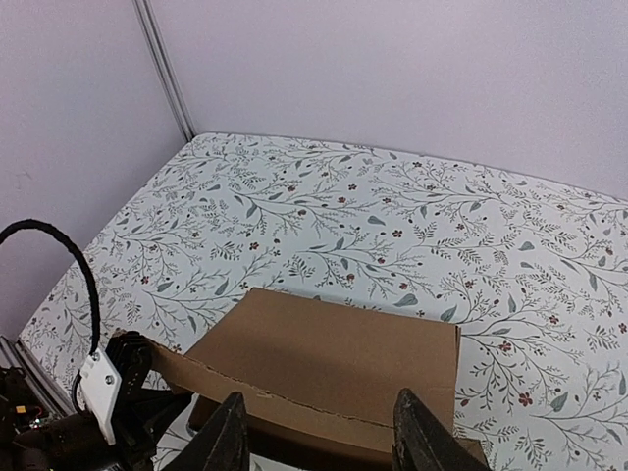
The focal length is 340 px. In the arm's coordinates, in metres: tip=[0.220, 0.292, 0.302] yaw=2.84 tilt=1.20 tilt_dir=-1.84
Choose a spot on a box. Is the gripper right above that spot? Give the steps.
Box: pixel (319, 368)
Going straight down, the gripper lands at: (345, 467)
Error right in the image ≈ -0.016 m
Error up in the image ≈ 0.086 m
Image right, in the arm's axes = (cos(yaw), sin(yaw)) = (cos(2.84), sin(2.84)) = (-0.955, 0.297)
Image up, in the arm's axes = (-sin(yaw), cos(yaw)) = (-0.297, -0.955)
Move = error right × image right + error up × image up = -0.016 × (-0.955, 0.297) + 0.086 × (-0.297, -0.955) = (-0.010, -0.087) m
Goal = tip + move = (0.220, 0.292) + (-0.010, -0.087) = (0.210, 0.205) m
Distance to move = √((-0.010)² + (-0.087)²) = 0.088 m
Lined up (within 0.02 m)? 0.088 ≥ 0.02, so no
